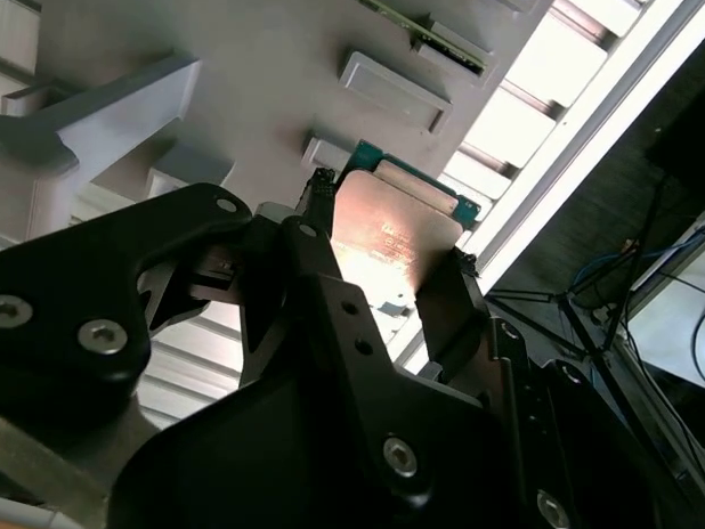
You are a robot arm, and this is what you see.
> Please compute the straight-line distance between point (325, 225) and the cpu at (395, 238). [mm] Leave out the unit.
33
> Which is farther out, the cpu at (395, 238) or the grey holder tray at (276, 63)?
grey holder tray
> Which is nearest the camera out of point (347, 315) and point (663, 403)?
point (347, 315)
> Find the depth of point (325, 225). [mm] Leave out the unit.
123
